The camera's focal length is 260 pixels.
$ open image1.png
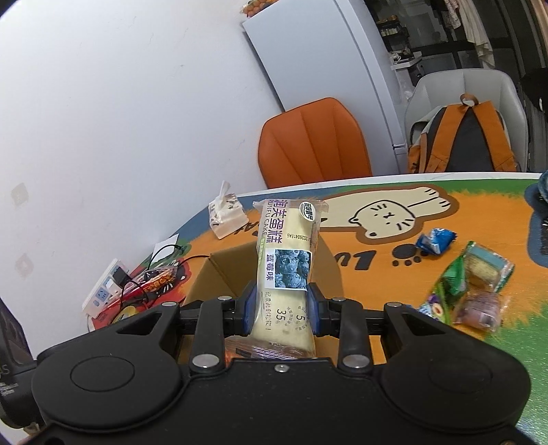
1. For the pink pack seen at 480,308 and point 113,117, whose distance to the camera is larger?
point 113,117
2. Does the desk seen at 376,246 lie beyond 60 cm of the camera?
no
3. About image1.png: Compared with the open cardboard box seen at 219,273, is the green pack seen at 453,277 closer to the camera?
yes
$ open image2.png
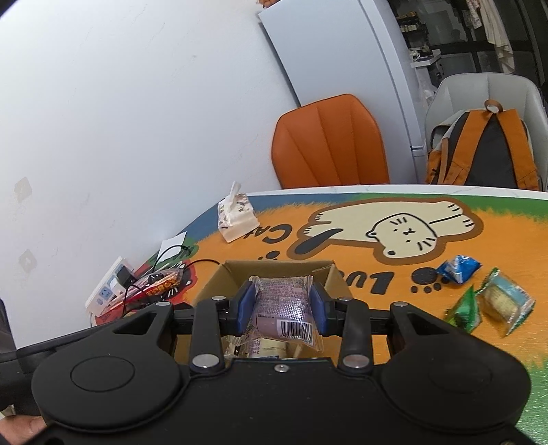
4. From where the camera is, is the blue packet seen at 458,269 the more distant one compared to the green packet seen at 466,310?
yes
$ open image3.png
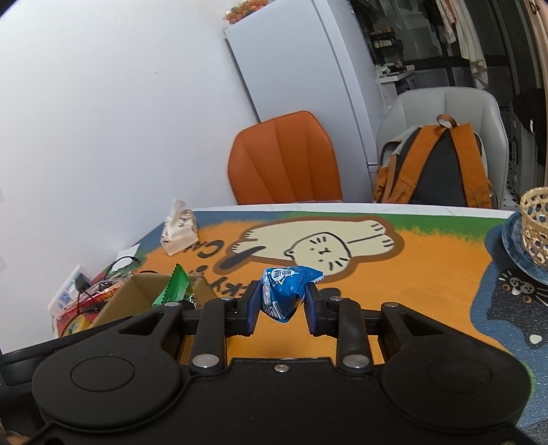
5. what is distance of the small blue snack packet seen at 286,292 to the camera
about 13.2 cm
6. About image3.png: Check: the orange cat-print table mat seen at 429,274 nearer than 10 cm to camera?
no
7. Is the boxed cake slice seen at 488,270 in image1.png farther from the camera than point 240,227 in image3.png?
no
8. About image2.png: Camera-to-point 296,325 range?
about 11.9 cm
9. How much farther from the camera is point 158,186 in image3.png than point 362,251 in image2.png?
49.7 cm
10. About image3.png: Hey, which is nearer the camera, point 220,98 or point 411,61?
point 220,98
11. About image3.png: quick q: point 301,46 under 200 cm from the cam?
yes
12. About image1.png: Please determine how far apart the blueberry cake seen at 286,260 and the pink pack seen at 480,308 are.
about 20.5 cm
